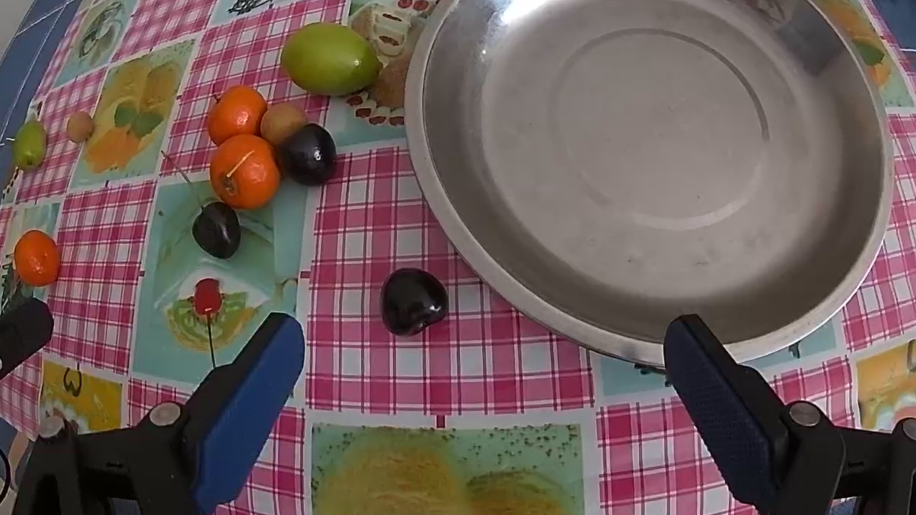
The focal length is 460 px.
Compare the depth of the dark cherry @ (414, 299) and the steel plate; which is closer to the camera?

The dark cherry

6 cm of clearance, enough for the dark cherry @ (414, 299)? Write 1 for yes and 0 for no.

1

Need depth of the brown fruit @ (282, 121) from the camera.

~21.6 cm

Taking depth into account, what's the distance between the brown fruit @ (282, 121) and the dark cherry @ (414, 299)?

~11.6 cm

